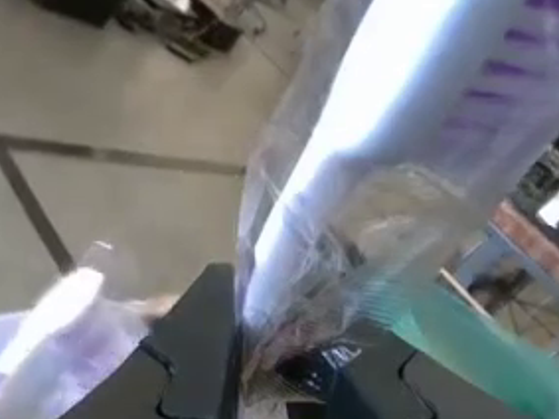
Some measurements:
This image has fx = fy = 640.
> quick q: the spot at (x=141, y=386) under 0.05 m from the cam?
no
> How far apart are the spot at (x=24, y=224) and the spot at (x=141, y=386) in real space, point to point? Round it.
1.9 m
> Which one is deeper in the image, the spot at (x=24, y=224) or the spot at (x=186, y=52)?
the spot at (x=186, y=52)
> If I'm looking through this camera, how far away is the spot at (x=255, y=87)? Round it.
4.8 m
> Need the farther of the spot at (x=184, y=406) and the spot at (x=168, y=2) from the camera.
the spot at (x=168, y=2)
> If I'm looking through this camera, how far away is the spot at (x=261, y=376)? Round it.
0.1 m
